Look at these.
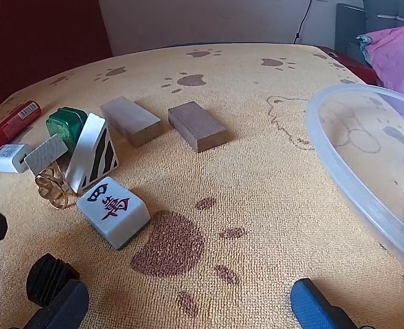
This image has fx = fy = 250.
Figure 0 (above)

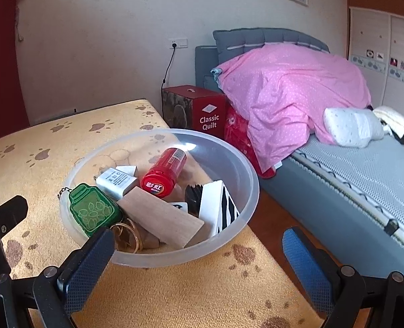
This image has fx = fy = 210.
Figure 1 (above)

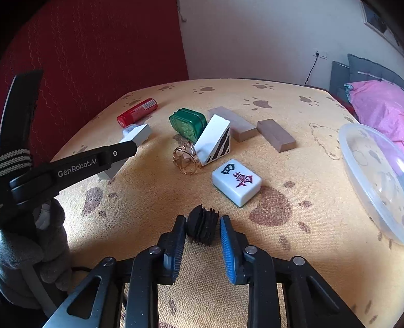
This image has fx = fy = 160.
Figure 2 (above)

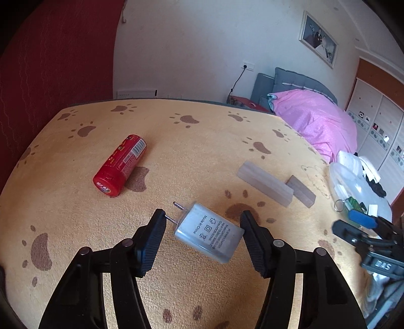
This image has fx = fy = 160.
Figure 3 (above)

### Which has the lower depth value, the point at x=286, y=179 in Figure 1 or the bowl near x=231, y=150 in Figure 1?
The bowl near x=231, y=150 in Figure 1

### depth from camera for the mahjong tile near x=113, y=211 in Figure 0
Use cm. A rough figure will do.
13 cm

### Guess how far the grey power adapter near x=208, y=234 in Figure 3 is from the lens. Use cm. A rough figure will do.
10 cm

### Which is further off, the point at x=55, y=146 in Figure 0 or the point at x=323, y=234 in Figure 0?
The point at x=55, y=146 in Figure 0

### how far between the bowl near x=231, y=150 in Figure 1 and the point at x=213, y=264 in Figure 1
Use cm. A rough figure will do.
15 cm

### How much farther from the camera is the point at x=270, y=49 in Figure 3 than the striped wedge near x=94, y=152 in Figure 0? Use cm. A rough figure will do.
112 cm

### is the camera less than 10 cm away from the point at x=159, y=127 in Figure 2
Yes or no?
No

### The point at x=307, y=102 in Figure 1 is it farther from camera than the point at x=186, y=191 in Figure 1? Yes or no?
Yes

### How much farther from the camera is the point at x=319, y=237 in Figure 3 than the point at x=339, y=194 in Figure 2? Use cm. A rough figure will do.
4 cm

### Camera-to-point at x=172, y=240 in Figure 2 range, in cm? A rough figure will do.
8 cm

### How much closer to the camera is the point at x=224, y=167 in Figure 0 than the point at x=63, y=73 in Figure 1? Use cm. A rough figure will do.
109 cm

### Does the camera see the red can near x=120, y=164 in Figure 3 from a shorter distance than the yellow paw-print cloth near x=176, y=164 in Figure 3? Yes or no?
Yes

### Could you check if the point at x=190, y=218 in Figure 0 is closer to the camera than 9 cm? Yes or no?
No

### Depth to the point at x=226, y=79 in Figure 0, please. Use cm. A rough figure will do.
31 cm

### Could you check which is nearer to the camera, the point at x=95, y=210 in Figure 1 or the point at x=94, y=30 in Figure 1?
The point at x=95, y=210 in Figure 1

